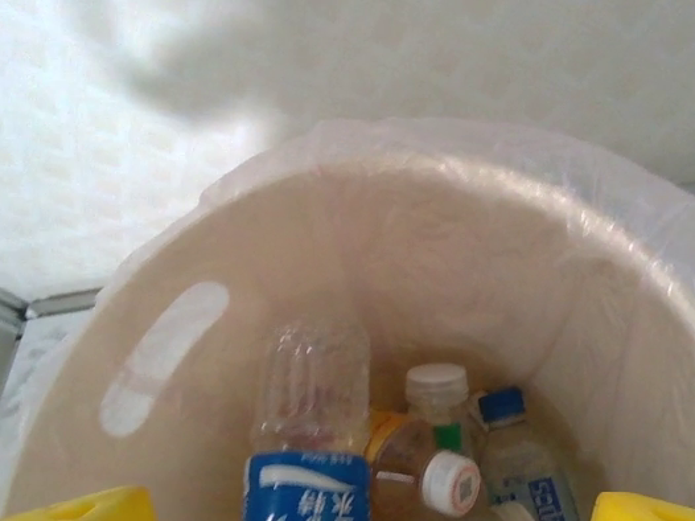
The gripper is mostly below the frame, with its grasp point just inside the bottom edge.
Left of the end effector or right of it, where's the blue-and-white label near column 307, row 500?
left
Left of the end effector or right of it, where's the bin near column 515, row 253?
right
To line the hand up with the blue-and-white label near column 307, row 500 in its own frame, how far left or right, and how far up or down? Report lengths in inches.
left by 1.2 in, down by 4.0 in
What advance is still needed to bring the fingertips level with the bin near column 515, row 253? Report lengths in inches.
5.8 in
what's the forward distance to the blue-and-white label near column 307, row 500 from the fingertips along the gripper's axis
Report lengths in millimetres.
108 mm
